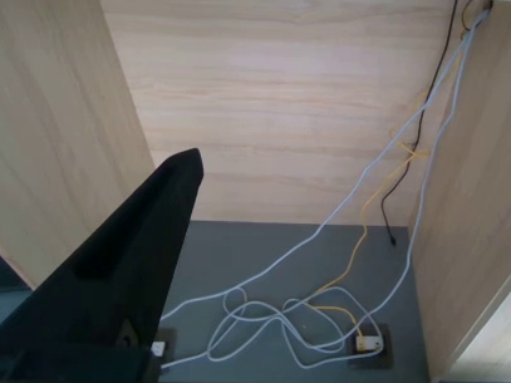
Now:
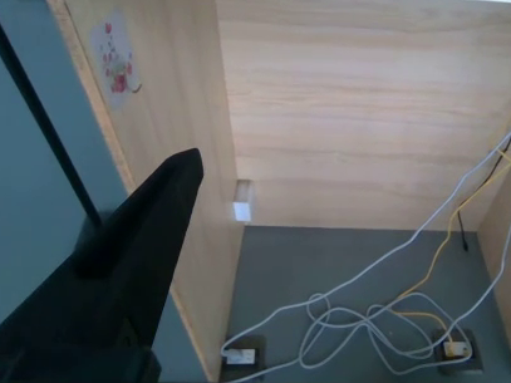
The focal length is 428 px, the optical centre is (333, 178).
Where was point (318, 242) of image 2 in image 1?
[245, 236]
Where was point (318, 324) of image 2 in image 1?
[231, 317]
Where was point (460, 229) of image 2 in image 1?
[384, 223]
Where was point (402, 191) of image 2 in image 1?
[323, 185]
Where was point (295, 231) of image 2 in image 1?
[224, 225]
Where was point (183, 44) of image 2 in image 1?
[26, 32]
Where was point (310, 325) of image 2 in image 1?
[223, 318]
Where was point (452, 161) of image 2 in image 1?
[367, 155]
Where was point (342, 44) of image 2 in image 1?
[230, 36]
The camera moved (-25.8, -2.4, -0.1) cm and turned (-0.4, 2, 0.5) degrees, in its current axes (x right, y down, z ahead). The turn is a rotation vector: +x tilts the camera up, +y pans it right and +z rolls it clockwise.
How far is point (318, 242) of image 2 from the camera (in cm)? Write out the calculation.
Match in image 1: (245, 236)
Lens distortion: small
With the camera's turn undone = (245, 236) rotated by (0.4, -2, -0.5) degrees = (230, 234)
Parallax in x = 230 - 318 = -88 px
Pixels from centre = 230 - 333 = -103 px
Depth = (focal length × move right - pixels from centre × move ahead) / parallax = (428 × (-25.8) - (-103) × (-0.1)) / (-88) = (-11042.4 - 10.3) / (-88) = -11052.7 / (-88) = 125.6 cm
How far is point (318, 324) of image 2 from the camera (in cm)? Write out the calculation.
Match in image 1: (231, 317)
Lens distortion: small
With the camera's turn undone = (231, 317) rotated by (0.4, -2, -0.5) degrees = (217, 316)
Parallax in x = 217 - 318 = -101 px
Pixels from centre = 217 - 333 = -116 px
Depth = (focal length × move right - pixels from centre × move ahead) / parallax = (428 × (-25.8) - (-116) × (-0.1)) / (-101) = (-11042.4 - 11.6) / (-101) = -11054 / (-101) = 109.4 cm
